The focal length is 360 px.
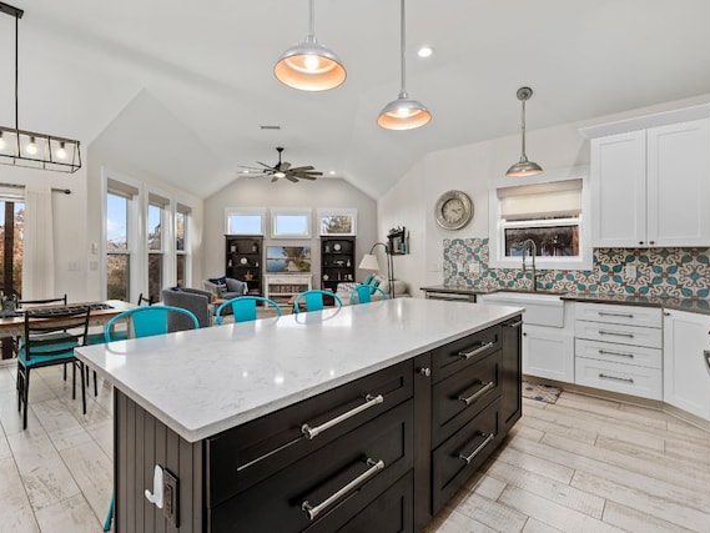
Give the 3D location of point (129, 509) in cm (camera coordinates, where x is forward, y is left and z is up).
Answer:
(118, 75, -80)

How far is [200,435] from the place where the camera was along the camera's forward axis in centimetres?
75

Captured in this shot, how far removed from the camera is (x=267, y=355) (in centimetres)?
134

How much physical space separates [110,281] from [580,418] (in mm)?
5752

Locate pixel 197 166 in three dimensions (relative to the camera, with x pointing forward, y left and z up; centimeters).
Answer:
(647, 284, 180)

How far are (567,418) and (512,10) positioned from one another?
3.13 m

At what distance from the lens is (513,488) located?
197 centimetres

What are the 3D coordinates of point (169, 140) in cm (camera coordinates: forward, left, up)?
(523, 272, 184)

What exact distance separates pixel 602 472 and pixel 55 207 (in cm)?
567

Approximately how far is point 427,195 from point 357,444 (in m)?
4.25

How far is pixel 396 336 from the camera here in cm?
164

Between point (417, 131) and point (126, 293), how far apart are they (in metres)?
4.85

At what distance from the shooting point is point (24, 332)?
108 inches

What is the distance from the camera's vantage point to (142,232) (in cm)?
554

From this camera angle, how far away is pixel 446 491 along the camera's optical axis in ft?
5.42

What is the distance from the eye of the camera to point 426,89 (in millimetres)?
3859

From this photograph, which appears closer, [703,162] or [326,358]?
[326,358]

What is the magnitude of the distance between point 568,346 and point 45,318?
4.33 m

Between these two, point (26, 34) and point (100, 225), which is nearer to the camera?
point (26, 34)

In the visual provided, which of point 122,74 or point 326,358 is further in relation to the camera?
point 122,74

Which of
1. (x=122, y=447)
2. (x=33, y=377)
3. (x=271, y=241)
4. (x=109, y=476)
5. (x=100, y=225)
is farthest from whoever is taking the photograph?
(x=271, y=241)

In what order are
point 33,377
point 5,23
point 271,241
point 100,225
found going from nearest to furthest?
point 5,23
point 33,377
point 100,225
point 271,241

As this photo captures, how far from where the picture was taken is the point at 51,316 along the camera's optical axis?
9.00 ft
